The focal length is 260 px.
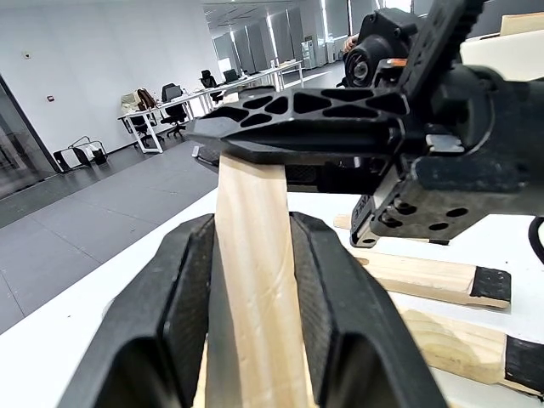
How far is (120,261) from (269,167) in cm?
46.4

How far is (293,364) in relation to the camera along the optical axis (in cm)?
7.4

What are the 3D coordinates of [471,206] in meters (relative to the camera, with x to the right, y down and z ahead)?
(0.070, -0.003, 0.090)

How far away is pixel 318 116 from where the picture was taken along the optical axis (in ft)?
0.32

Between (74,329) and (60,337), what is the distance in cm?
1.7

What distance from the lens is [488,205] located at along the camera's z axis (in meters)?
0.09

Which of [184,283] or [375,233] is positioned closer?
[184,283]

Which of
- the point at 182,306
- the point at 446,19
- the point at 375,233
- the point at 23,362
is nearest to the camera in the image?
the point at 182,306

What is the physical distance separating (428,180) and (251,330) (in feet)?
0.24

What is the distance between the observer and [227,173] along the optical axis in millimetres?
100

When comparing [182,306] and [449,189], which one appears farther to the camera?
[449,189]

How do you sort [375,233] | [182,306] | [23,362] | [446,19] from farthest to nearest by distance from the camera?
[23,362] > [375,233] > [446,19] > [182,306]

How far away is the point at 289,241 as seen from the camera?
8.9cm

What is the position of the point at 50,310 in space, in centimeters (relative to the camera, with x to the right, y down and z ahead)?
(-33.3, 14.7, 38.9)

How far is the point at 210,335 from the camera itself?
0.08m

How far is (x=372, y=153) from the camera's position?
0.10 meters

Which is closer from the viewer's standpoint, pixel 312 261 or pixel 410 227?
pixel 312 261

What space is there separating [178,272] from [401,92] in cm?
10.5

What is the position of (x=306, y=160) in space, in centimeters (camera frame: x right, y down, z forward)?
(1.4, -2.1, 10.1)

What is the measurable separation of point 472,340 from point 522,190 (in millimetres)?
179

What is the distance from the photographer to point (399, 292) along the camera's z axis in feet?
0.87

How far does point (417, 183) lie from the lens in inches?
3.28

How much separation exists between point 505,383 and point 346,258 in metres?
0.21
